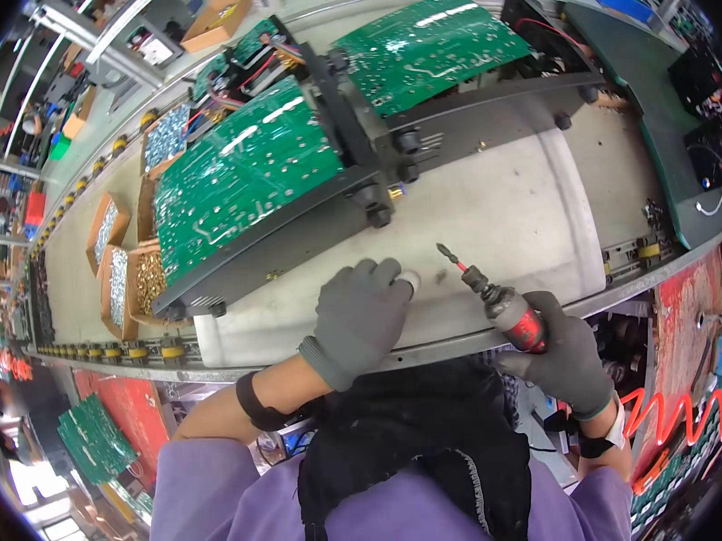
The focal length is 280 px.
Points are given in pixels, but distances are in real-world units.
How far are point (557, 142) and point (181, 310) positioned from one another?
52.4 cm

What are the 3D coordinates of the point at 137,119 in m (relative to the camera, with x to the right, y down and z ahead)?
(-0.585, -0.388, 0.458)

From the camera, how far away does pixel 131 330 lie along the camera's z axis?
1.534ft

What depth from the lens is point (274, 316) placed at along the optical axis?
1.126 ft

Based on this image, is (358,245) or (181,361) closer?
(358,245)

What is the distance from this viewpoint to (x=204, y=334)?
367 mm

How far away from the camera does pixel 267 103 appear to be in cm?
24.9

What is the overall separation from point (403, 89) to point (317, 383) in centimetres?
31.9

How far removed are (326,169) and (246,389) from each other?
22.9cm

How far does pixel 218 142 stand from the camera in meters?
0.258

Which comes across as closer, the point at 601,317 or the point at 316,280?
the point at 316,280

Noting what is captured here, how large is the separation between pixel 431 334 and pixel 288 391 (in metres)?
0.174

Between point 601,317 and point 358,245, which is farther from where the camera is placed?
point 601,317

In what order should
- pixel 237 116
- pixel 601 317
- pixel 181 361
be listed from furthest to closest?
pixel 601 317, pixel 181 361, pixel 237 116

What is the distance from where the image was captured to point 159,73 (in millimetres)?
391

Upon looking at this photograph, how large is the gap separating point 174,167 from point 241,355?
0.894 ft

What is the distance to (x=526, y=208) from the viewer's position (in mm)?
291

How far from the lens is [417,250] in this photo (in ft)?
1.025

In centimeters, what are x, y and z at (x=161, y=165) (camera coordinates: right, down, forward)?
(-39.8, -20.6, 41.6)

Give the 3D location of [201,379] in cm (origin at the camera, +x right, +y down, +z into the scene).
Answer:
(-24.9, 17.2, 35.8)

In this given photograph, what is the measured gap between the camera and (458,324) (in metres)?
0.305

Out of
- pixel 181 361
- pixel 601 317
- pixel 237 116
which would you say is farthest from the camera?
pixel 601 317

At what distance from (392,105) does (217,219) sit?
0.724 ft
